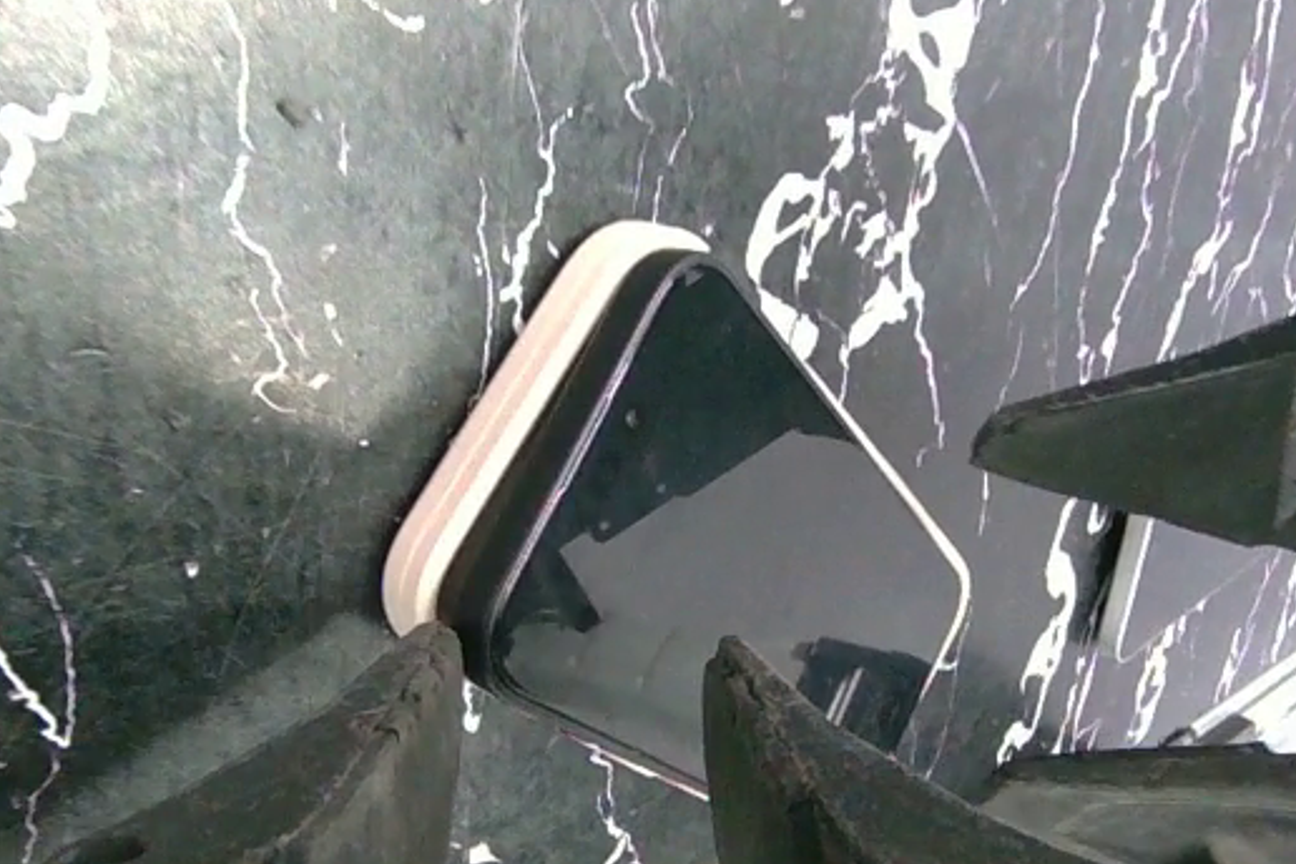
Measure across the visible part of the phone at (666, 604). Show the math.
Real span ≈ 7.1 cm
Edges: (584, 741), (808, 372)
Span in pixels = √((808 - 584)² + (741 - 372)²) = 432 px
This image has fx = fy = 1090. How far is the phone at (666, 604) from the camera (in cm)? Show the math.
Depth = focal length · real span / span in pixels = 1090 · 7.1 / 432 = 17.9 cm
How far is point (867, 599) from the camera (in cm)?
22.5
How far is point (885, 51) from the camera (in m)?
0.196
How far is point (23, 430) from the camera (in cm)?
12.1
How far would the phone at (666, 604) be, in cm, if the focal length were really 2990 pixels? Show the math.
Depth = focal length · real span / span in pixels = 2990 · 7.1 / 432 = 49.1 cm
